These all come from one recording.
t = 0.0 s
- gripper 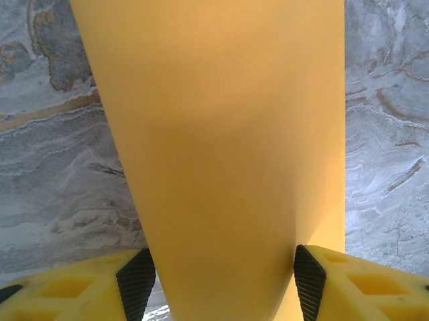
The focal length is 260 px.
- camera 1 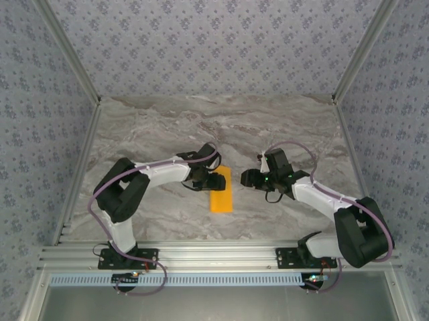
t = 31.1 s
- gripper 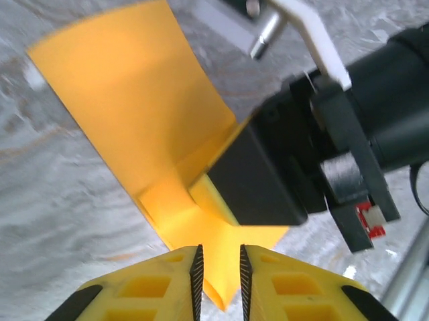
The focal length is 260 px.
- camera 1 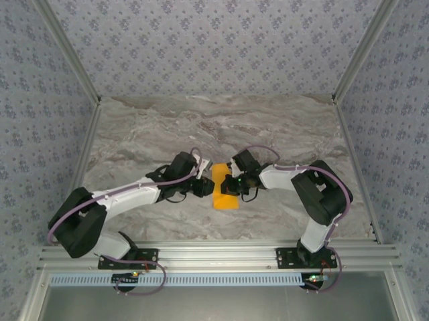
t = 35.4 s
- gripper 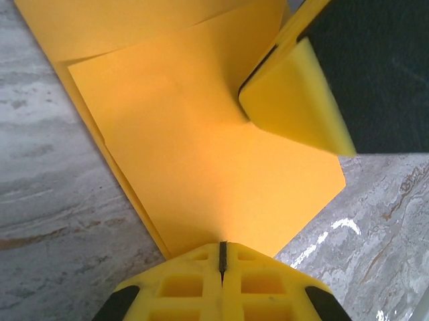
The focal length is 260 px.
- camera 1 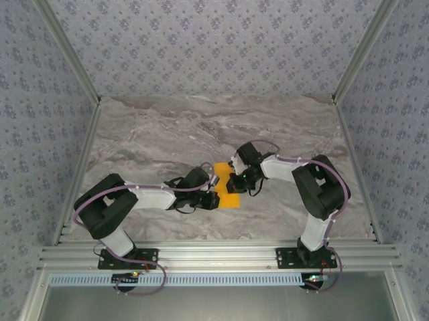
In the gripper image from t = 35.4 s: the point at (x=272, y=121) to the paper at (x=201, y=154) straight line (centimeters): 2.6
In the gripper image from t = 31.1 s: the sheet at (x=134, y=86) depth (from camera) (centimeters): 16.9
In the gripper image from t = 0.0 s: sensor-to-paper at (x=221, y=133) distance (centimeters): 8.0
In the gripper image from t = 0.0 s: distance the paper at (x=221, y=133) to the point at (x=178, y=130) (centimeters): 1.3
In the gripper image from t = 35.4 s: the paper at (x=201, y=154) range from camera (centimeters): 9.1
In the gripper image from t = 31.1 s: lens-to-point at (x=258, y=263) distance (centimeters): 7.5
